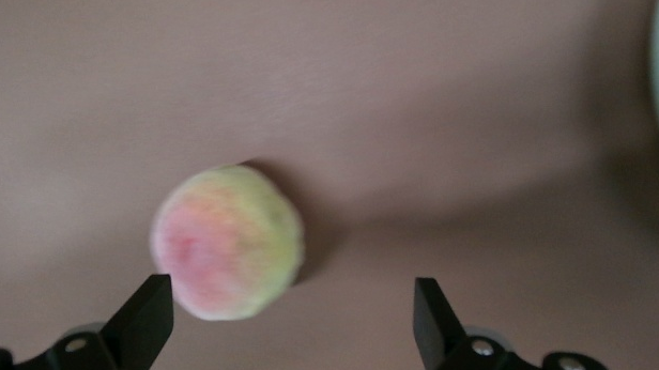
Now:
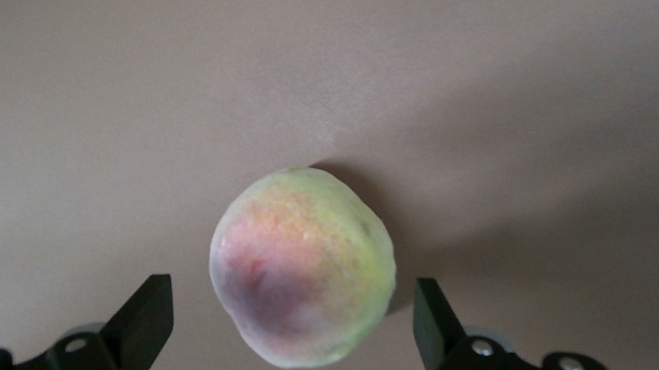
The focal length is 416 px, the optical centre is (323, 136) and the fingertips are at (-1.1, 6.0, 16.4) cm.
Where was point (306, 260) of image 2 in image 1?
[226, 240]
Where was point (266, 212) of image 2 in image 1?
[198, 202]
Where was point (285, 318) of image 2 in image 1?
[208, 282]
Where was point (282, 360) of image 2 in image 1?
[206, 314]
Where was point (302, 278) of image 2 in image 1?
[222, 253]
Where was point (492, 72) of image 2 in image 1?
[391, 98]
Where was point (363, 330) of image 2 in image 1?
[269, 294]
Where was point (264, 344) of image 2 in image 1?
[193, 302]
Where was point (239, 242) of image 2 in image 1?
[175, 224]
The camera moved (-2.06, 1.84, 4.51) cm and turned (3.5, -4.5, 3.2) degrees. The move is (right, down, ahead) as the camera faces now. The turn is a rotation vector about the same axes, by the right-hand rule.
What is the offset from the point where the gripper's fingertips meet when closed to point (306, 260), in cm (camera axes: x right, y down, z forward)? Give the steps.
Same point in image 1: (226, 240)
Lens distortion: small
Corrected for the turn = (226, 240) rotated by (-3.5, 4.5, -3.2) degrees = (265, 270)
Parallax in x = 265 - 306 = -41 px
Pixels from centre = 265 - 323 = -58 px
Depth = (focal length * move right - pixels from centre * move ahead) / parallax = (416 * (-2.06) - (-58) * 4.51) / (-41) = (-856.96 - (-261.58)) / (-41) = -595.38 / (-41) = 14.5 cm
Right of the camera = (x - centre x) * depth / focal length = (306 - 323) * 14.5 / 416 = -0.6 cm
Down from the camera = (y - centre y) * depth / focal length = (260 - 136) * 14.5 / 416 = 4.3 cm
From the fingertips = (right, down, depth) - fingertips = (-0.6, 4.3, 14.5) - (-1.1, 6.0, 16.4) = (0.5, -1.7, -1.9) cm
Would the fingertips close on that exact spot? no
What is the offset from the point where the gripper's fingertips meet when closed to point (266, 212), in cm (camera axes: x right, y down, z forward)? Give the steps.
Same point in image 1: (198, 202)
Lens distortion: small
Corrected for the turn = (198, 202) rotated by (-3.5, 4.5, -3.2) degrees = (236, 233)
Parallax in x = 236 - 266 = -30 px
Pixels from centre = 236 - 323 = -87 px
Depth = (focal length * move right - pixels from centre * move ahead) / parallax = (416 * (-2.06) - (-87) * 4.51) / (-30) = (-856.96 - (-392.37)) / (-30) = -464.59 / (-30) = 15.5 cm
Right of the camera = (x - centre x) * depth / focal length = (266 - 323) * 15.5 / 416 = -2.1 cm
Down from the camera = (y - centre y) * depth / focal length = (212 - 136) * 15.5 / 416 = 2.8 cm
From the fingertips = (right, down, depth) - fingertips = (-2.1, 2.8, 15.5) - (-1.1, 6.0, 16.4) = (-1.0, -3.2, -0.9) cm
Would the fingertips close on that exact spot? no
